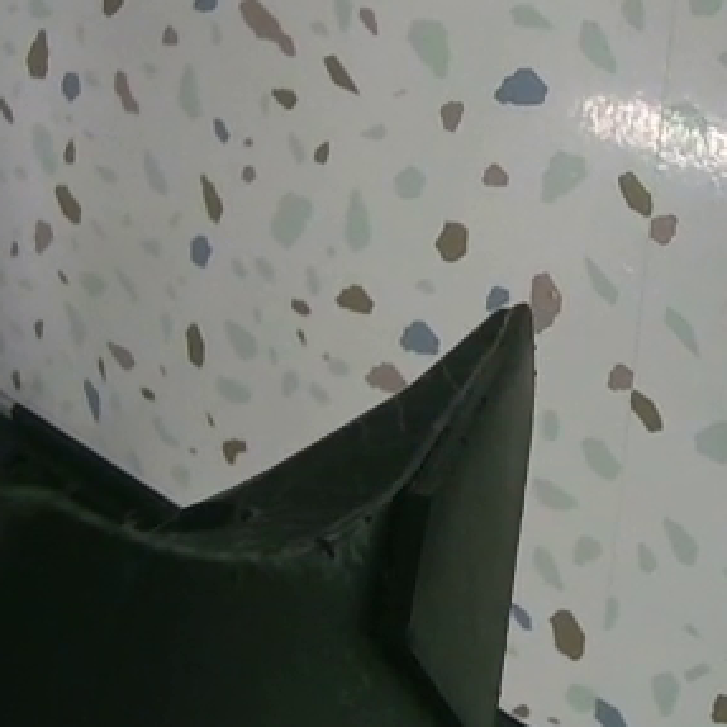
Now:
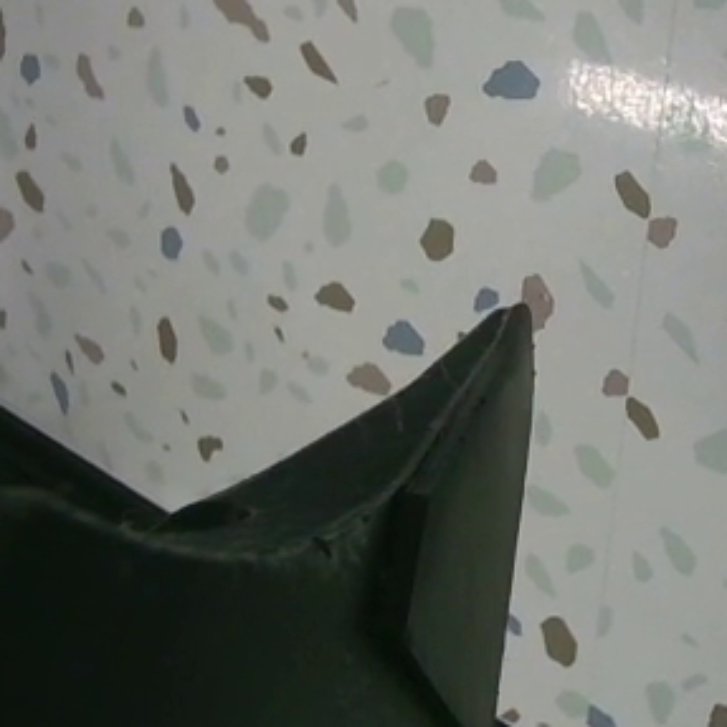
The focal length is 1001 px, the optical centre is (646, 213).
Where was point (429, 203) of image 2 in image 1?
[444, 207]
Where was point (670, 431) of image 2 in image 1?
[672, 423]
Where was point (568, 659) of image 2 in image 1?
[576, 653]
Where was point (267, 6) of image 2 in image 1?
[293, 22]
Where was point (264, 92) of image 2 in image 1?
[290, 103]
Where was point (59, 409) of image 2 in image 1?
[91, 415]
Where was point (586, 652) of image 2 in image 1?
[593, 645]
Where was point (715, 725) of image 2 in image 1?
[718, 715]
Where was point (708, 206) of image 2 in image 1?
[706, 203]
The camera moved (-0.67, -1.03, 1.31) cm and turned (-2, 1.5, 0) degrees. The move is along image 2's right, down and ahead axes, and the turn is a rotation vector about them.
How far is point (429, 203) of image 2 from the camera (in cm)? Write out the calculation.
Match in image 1: (444, 207)
Lens distortion: small
Corrected for the turn = (444, 207) rotated by (2, -1.5, 0) degrees = (416, 172)
Shift in y = 172 - 203 = -31 px
Pixels from centre = 172 - 213 = -41 px
Depth = (focal length * move down - pixels from centre * move ahead) / shift = (1001 * (-1.03) - (-41) * 1.31) / (-31) = (-1031.03 - (-53.71)) / (-31) = -977.32 / (-31) = 31.5 cm
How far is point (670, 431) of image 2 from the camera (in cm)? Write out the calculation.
Match in image 1: (672, 423)
Lens distortion: small
Corrected for the turn = (672, 423) rotated by (2, -1.5, 0) degrees = (646, 387)
Shift in y = 387 - 431 = -44 px
Pixels from centre = 387 - 213 = 174 px
Depth = (focal length * move down - pixels from centre * move ahead) / shift = (1001 * (-1.03) - 174 * 1.31) / (-44) = (-1031.03 - 227.94) / (-44) = -1258.97 / (-44) = 28.6 cm
